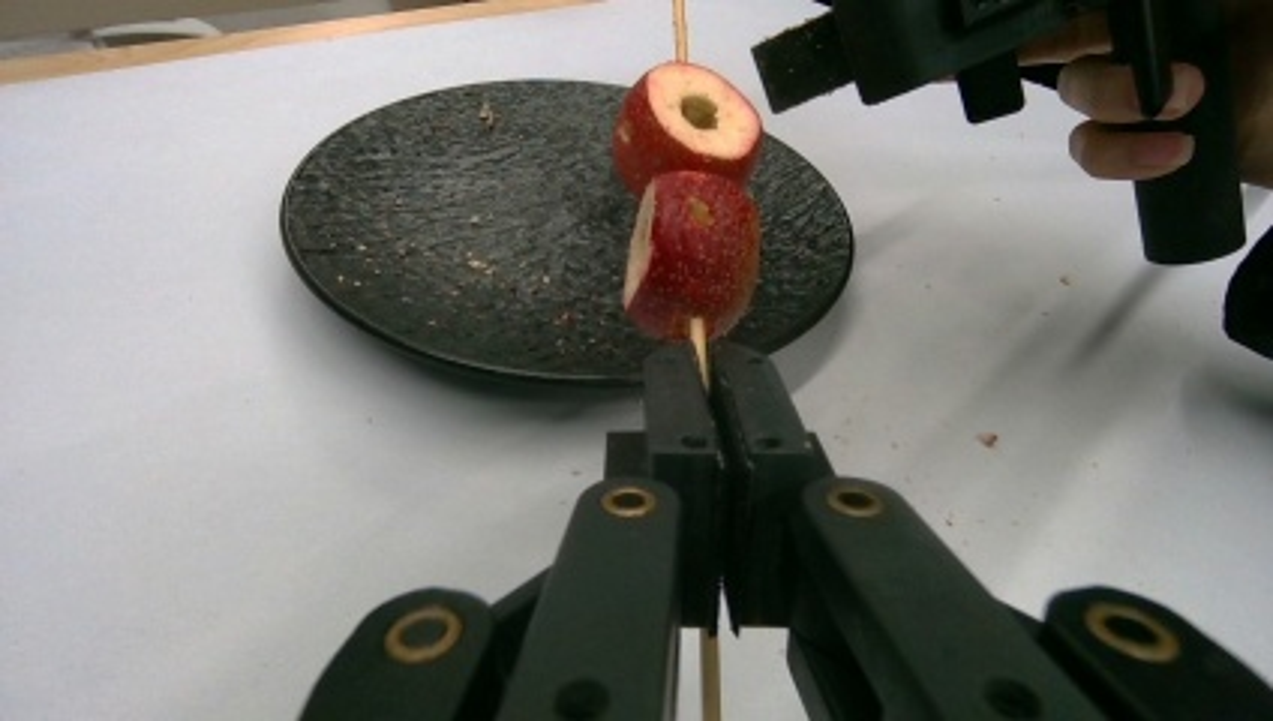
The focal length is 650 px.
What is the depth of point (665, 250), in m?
0.113
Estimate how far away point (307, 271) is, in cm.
19.6
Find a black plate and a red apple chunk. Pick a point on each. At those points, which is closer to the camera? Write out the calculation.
Black plate: pixel (460, 208), depth ≈ 25.3 cm
Red apple chunk: pixel (695, 232), depth ≈ 11.3 cm
Comparison: 11.3 < 25.3
Closer: red apple chunk
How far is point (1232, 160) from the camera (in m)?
0.203
